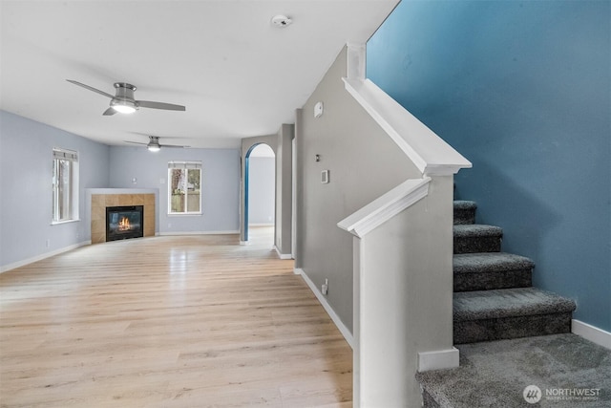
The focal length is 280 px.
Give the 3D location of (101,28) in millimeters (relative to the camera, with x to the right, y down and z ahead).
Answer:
(-1543, -1330, 2143)

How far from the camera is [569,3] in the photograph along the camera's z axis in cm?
173

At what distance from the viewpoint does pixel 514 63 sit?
2.11m

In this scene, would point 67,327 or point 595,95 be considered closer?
point 595,95

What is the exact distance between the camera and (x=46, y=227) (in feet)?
17.3

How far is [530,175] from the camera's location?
6.48 ft

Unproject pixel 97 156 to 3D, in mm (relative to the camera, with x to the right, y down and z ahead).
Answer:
(-5256, -1208, 7164)

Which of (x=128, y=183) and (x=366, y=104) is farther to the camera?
(x=128, y=183)

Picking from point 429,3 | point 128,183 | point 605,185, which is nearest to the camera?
point 605,185

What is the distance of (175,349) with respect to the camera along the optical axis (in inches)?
86.9

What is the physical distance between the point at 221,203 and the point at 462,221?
7.16 metres

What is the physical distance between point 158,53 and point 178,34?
0.42 m

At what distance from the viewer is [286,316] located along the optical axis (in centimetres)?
282

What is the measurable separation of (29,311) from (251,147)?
4.57 meters

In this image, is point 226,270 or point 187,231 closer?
point 226,270

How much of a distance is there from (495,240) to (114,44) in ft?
11.4

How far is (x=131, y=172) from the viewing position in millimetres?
7941

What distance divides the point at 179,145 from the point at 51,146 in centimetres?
259

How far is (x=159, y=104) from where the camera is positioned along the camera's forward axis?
3.24 m

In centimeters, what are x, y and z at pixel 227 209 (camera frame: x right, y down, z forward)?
(-233, 17, 848)

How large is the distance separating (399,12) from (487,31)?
179cm

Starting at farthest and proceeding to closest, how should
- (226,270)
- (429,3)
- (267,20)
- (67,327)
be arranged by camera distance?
1. (226,270)
2. (429,3)
3. (67,327)
4. (267,20)

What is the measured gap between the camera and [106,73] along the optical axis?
2926 millimetres
